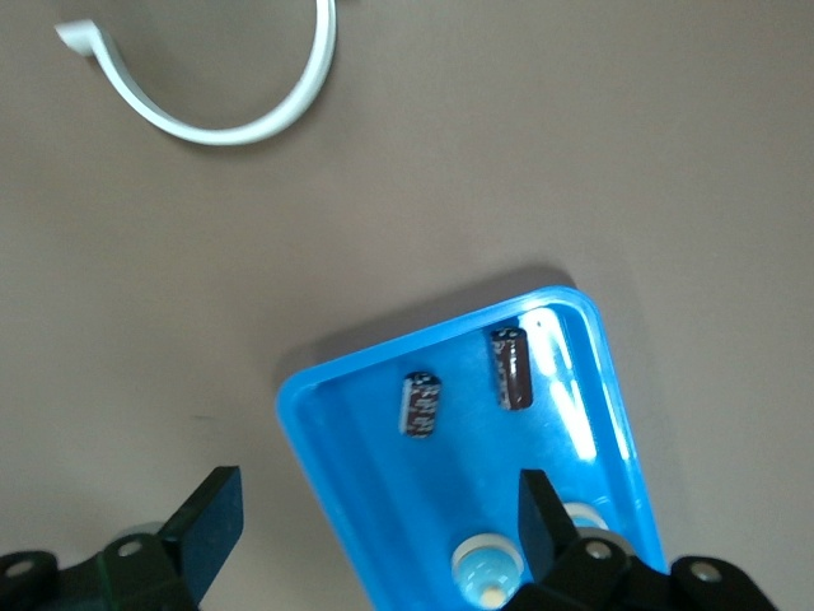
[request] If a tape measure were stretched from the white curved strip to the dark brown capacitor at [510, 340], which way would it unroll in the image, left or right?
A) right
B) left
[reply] A
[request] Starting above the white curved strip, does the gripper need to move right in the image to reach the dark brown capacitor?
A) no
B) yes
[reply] B
